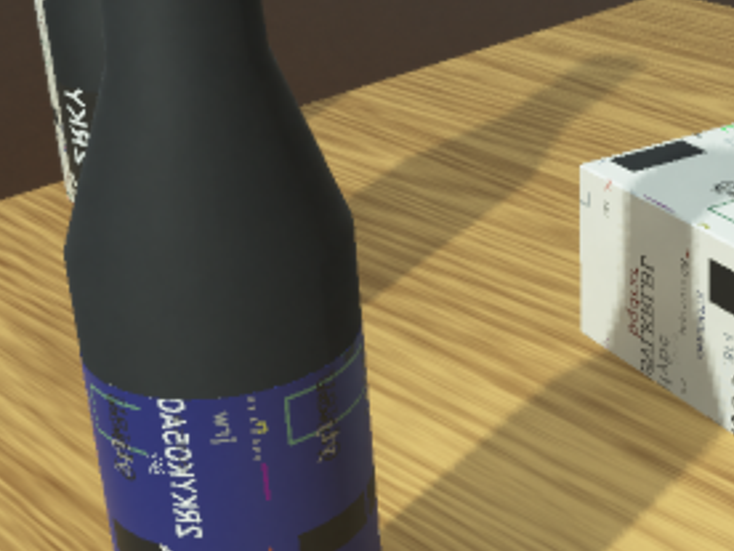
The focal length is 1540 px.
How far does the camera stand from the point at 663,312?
0.513m

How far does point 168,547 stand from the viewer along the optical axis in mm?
328

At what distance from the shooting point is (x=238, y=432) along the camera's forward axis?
313mm

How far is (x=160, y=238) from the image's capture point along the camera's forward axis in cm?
29.9

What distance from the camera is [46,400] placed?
1.810ft

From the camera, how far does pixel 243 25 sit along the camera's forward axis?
0.976 feet

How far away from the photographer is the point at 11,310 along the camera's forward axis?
620 mm

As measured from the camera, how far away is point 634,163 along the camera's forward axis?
0.534m

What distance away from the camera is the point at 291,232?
0.305 metres
